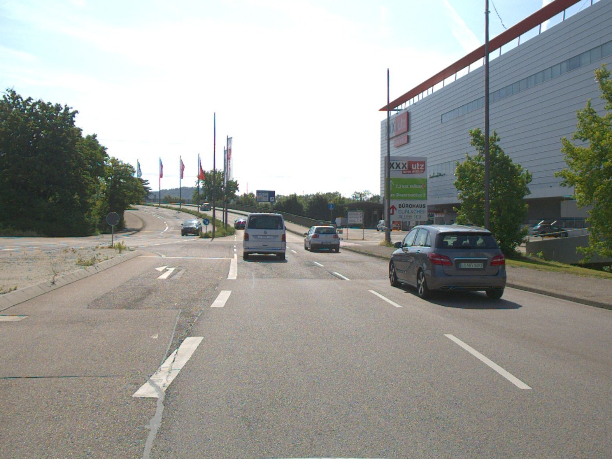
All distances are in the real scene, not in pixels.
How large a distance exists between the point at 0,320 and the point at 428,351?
20.4 ft

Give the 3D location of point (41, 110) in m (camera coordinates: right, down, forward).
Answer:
(-28.96, -12.44, 68.78)

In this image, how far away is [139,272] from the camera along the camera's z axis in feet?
58.3

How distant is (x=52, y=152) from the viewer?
67.2 metres

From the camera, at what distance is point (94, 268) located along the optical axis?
59.1 ft

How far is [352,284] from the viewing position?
15.6 m

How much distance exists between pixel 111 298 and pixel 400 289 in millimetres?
6448

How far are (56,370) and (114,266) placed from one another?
1421 cm

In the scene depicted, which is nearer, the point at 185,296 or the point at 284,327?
the point at 284,327

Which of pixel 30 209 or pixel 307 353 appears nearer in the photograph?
pixel 307 353

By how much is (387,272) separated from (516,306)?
8089mm

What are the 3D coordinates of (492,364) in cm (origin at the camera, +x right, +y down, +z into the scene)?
(206, 142, 694)

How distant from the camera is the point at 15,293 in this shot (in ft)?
37.6

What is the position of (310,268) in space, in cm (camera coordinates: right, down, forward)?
(16, 125, 2112)

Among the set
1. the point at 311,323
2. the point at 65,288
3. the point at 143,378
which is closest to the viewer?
the point at 143,378

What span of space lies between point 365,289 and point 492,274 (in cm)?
317

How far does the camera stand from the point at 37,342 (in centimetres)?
781

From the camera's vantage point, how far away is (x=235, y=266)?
69.4 ft

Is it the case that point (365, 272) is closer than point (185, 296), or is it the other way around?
point (185, 296)

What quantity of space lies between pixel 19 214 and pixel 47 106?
1227 centimetres

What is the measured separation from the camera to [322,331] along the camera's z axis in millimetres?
8798

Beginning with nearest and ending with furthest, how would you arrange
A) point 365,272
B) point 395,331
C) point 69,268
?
1. point 395,331
2. point 69,268
3. point 365,272

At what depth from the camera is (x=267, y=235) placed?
26.3 metres
